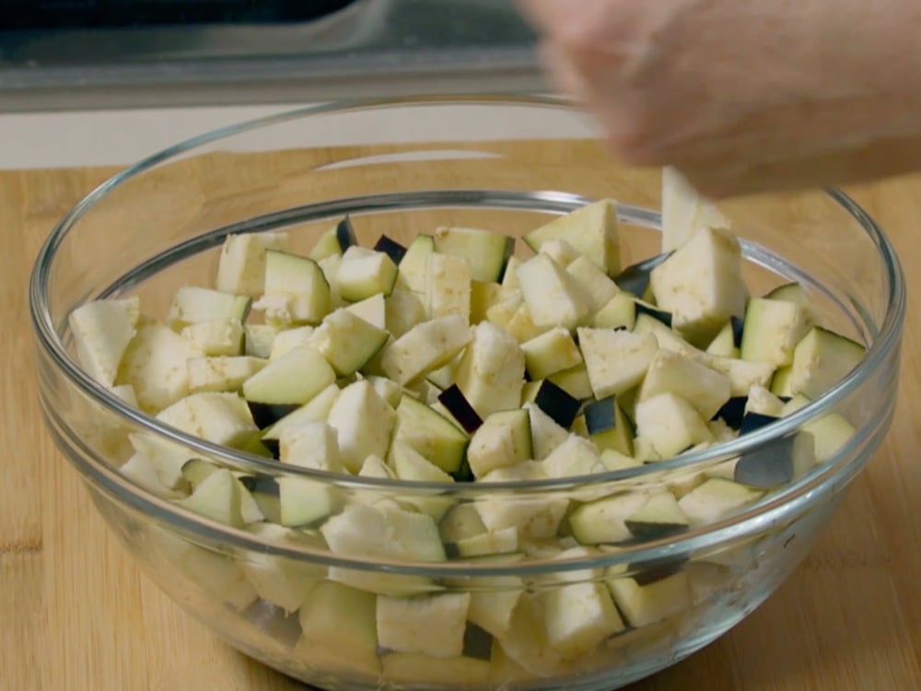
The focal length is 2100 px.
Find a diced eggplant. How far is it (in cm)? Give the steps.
Position in the image: (702, 285)
Endpoints: (688, 340), (716, 228)
Size in the image = sqrt((716 - 688)**2 + (340 - 228)**2) = 115 px
True size ~ 3.5 cm
Distance = focal length * true size / size in the image = 2100 * 3.5 / 115 = 63.9 cm
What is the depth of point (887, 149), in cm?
49.9
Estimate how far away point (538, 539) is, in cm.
53.6
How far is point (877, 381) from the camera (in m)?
0.56
